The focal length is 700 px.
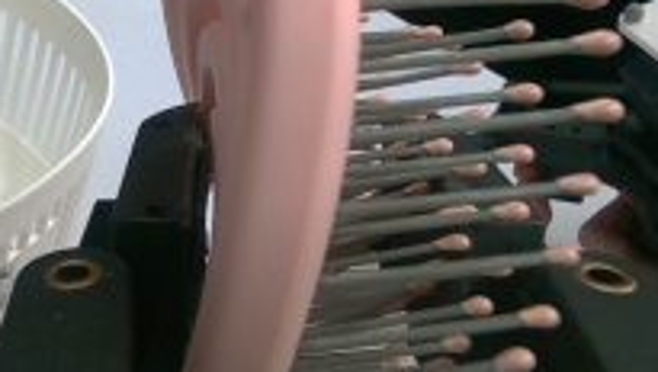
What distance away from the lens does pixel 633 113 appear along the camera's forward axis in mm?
287

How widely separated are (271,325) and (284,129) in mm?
16

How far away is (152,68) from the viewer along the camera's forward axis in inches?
16.04

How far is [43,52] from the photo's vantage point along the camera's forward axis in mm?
257

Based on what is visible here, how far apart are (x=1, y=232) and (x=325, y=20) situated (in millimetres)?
154

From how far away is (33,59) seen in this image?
26.0cm

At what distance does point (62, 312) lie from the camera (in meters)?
0.06

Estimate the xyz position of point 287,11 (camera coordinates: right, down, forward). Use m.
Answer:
(-0.003, -0.013, 0.052)

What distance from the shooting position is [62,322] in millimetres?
63

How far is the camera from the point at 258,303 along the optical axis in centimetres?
5.5

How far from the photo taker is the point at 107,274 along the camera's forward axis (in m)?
0.07

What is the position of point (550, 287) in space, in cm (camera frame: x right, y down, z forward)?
(2.2, 1.0, 7.6)

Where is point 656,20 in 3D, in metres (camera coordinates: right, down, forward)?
(0.113, -0.058, 0.255)

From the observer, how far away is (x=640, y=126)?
0.949 ft
